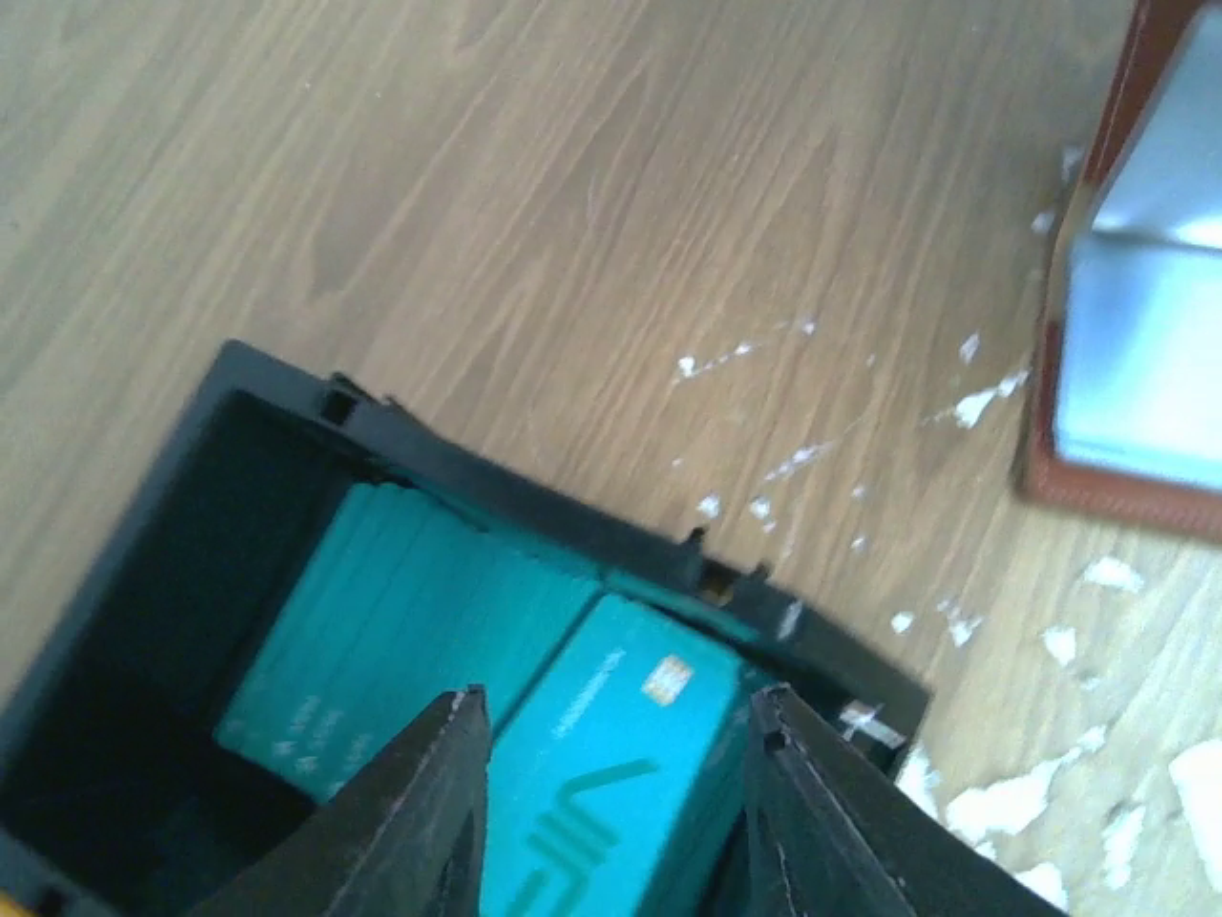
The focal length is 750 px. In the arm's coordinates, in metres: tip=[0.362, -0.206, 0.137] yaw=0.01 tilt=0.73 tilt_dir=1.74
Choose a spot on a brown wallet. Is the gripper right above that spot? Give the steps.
Brown wallet: at (1142, 501)
Where the gripper would land: (673, 705)
Gap right in the picture ≈ 0.134 m
Gap up in the picture ≈ 0.053 m
Picture right, in the arm's axes = (cos(yaw), sin(yaw)) = (cos(0.01), sin(0.01)) = (1.000, 0.010)
Picture up, in the arm's axes = (-sin(yaw), cos(yaw)) = (-0.010, 1.000)
Move = gap right * picture right + gap up * picture up = 0.134 * (1.000, 0.010) + 0.053 * (-0.010, 1.000) = (0.133, 0.054) m
Goal = tip + move = (0.362, -0.206) + (0.133, 0.054) = (0.495, -0.152) m
Length of the move = sqrt(0.133^2 + 0.054^2) = 0.144 m
Lined up (within 0.02 m)? 0.144 >= 0.02, so no
